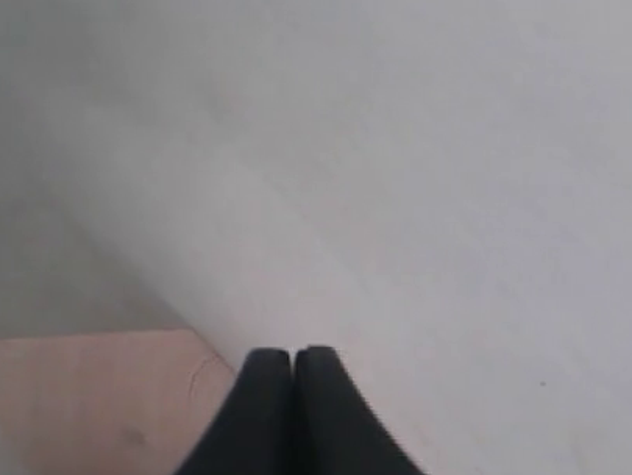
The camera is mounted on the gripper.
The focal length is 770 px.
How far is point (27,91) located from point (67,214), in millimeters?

approx 42 millimeters

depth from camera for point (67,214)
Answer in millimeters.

The depth is 215 millimeters.

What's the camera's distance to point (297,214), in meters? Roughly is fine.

0.19 meters, roughly.

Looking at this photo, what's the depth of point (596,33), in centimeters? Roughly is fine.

Roughly 16 centimeters from the viewpoint.

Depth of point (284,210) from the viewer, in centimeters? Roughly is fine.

Estimated at 19 centimeters.

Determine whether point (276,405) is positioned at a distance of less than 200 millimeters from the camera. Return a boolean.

True

